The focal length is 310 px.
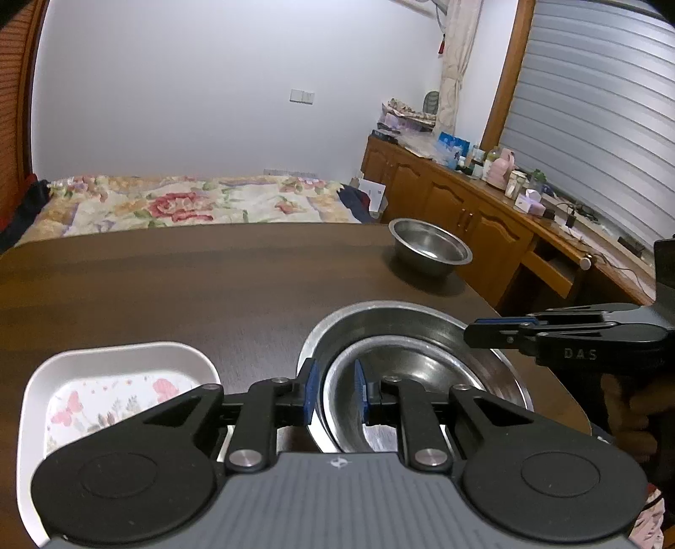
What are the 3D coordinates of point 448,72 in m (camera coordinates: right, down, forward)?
(0.751, -1.548, 1.711)

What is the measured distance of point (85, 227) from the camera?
2.533 feet

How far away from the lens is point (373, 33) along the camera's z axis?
1.668 meters

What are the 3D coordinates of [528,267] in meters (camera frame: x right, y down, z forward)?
(0.815, -0.114, 1.192)

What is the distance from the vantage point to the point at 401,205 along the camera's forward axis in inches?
76.76

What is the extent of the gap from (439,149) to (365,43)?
0.986 m

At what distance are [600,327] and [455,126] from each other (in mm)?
2246

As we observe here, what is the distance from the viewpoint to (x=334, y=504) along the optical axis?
0.048 m

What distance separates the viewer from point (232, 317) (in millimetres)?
285

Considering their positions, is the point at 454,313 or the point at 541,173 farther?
the point at 541,173

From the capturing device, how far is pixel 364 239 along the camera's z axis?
0.489 metres

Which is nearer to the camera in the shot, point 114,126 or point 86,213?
point 86,213

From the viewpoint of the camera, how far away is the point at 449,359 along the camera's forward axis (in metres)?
0.237

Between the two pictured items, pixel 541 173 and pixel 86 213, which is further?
pixel 541 173

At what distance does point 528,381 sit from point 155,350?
36.8 centimetres

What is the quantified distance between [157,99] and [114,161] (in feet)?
1.615

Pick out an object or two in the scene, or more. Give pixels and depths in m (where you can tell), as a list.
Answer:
- white floral plate (105, 380): 0.176 m
- wider steel bowl (404, 320): 0.247 m
- shallow steel bowl (422, 362): 0.236 m
- deeper steel bowl (430, 247)

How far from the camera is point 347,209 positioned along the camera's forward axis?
1336mm
